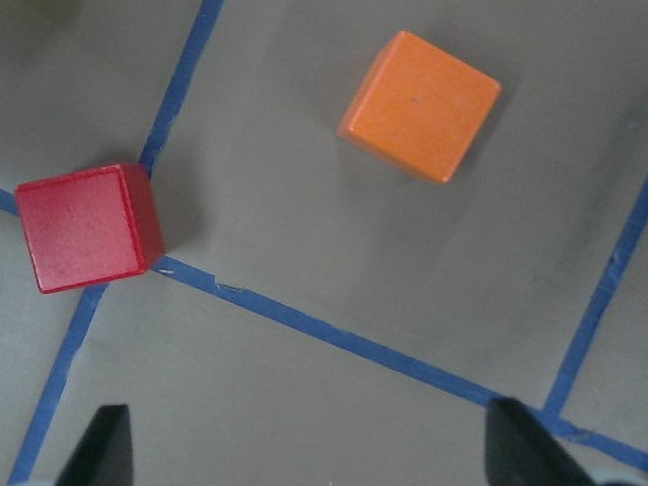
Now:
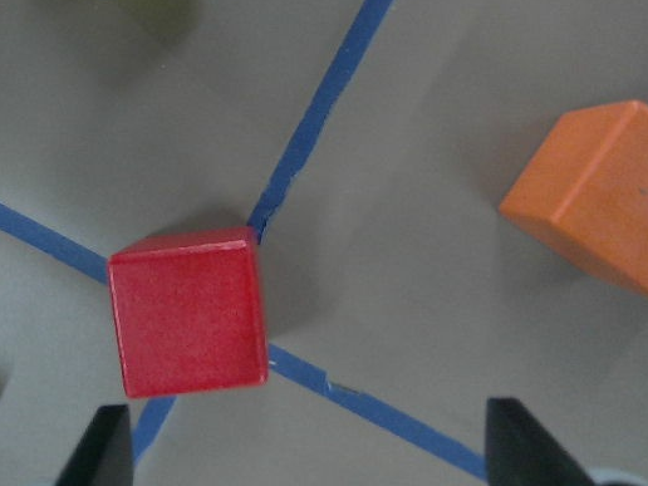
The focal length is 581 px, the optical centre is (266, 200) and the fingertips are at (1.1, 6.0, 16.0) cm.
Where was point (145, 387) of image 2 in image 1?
[52, 285]
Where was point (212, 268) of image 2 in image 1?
[95, 187]
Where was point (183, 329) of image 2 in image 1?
[77, 237]
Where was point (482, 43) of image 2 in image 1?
[310, 0]
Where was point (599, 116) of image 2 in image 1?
[387, 46]
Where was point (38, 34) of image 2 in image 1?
out of view
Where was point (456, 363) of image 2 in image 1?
[317, 259]
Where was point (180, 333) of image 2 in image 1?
[75, 241]
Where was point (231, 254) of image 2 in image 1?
[109, 175]
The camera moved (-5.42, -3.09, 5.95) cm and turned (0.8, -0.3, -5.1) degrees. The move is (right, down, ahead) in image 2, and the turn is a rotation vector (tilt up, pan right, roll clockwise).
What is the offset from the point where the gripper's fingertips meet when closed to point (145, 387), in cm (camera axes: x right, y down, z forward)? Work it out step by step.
Same point in image 1: (52, 285)
Lens distortion: small
With the camera's turn undone = (52, 285) rotated by (-0.8, 0.3, 5.1) degrees = (48, 274)
Disparity in y = 274 - 387 = -113 px
Pixels from centre = 274 - 200 = 74 px
Depth = (focal length * move down - pixels from centre * move ahead) / disparity = (581 * (-3.09) - 74 * 5.95) / (-113) = (-1795.29 - 440.3) / (-113) = -2235.59 / (-113) = 19.8 cm
Right of the camera = (x - centre x) * depth / focal length = (145 - 266) * 19.8 / 581 = -4.1 cm
Down from the camera = (y - centre y) * depth / focal length = (387 - 200) * 19.8 / 581 = 6.4 cm
Offset = (right, down, depth) - fingertips = (-4.1, 6.4, 19.8) - (1.1, 6.0, 16.0) = (-5.2, 0.4, 3.8) cm
Would the fingertips close on that exact spot? no
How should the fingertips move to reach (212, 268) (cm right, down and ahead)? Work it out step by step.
Same point in image 1: (95, 187)
Lens distortion: small
With the camera's turn undone = (95, 187) rotated by (-0.8, 0.3, 5.1) degrees = (100, 180)
Disparity in x = 100 - 212 = -112 px
Pixels from centre = 100 - 266 = -166 px
Depth = (focal length * move right - pixels from centre * move ahead) / disparity = (581 * (-5.42) - (-166) * 5.95) / (-112) = (-3149.02 - (-987.7)) / (-112) = -2161.32 / (-112) = 19.3 cm
Right of the camera = (x - centre x) * depth / focal length = (212 - 266) * 19.3 / 581 = -1.8 cm
Down from the camera = (y - centre y) * depth / focal length = (268 - 200) * 19.3 / 581 = 2.3 cm
Offset = (right, down, depth) - fingertips = (-1.8, 2.3, 19.3) - (1.1, 6.0, 16.0) = (-2.9, -3.7, 3.3) cm
Would the fingertips close on that exact spot? no
